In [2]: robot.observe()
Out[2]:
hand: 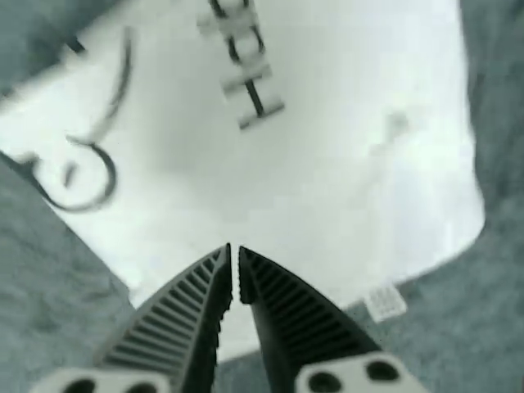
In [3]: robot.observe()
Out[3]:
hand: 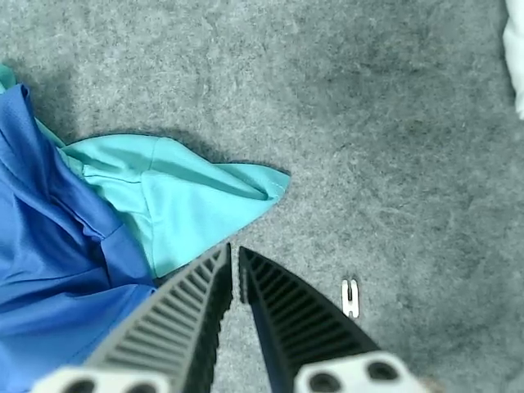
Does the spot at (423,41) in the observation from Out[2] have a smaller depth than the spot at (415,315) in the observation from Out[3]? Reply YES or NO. YES
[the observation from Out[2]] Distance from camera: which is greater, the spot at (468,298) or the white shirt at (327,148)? the spot at (468,298)
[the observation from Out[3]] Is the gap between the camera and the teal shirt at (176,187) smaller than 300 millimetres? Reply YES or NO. YES
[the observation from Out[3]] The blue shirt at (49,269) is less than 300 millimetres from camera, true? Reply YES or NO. YES
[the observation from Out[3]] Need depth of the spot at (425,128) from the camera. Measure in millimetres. 218 millimetres
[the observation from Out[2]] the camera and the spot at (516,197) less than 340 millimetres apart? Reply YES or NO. YES
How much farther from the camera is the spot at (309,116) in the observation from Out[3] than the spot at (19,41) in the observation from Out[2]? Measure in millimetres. 65 millimetres
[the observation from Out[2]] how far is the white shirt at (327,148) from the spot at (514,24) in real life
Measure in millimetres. 92 millimetres
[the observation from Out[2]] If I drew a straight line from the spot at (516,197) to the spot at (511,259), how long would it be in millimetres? 34 millimetres
